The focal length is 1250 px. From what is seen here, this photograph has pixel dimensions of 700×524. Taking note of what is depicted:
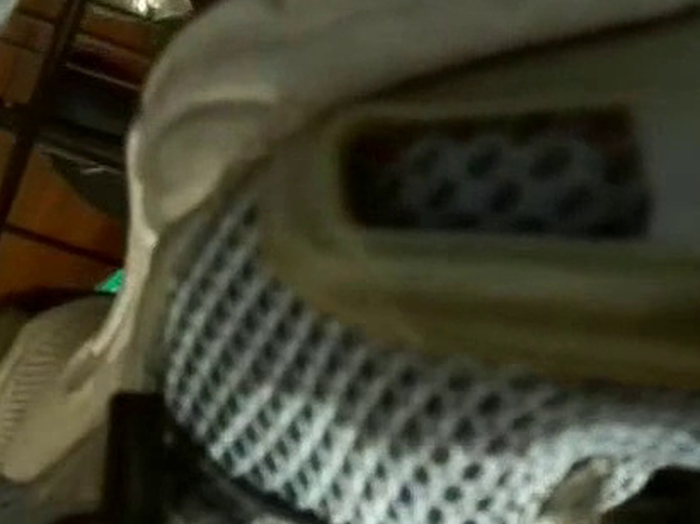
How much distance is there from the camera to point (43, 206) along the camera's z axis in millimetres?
674

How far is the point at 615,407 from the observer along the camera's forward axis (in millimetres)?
134

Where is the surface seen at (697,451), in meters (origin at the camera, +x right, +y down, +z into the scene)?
(0.036, 0.020, 0.139)

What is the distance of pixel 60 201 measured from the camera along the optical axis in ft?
2.204

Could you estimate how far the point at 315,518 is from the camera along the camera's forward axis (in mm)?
142

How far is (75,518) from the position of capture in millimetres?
122

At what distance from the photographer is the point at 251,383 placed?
0.461 feet

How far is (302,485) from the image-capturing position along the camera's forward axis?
0.463 ft

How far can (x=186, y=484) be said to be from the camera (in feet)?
0.481

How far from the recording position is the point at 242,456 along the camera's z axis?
0.469 ft
